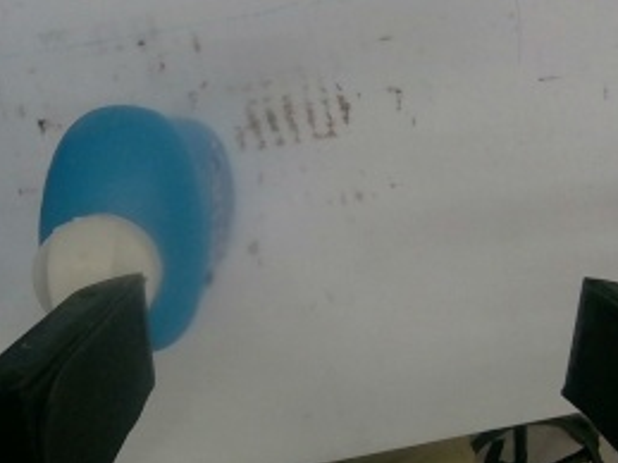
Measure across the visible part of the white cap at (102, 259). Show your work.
Real size ~ 3.2 cm
Edges: (35, 266), (158, 255)
Size in the image = sqrt((158 - 35)**2 + (266 - 255)**2) = 123 px
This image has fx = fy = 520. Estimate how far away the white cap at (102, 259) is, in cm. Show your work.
Distance from the camera = focal length * real size / size in the image = 520 * 3.2 / 123 = 13.5 cm
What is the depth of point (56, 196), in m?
0.162
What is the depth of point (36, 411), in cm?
6.2
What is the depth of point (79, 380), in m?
0.071
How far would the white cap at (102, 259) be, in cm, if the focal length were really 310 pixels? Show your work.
Distance from the camera = focal length * real size / size in the image = 310 * 3.2 / 123 = 8.1 cm
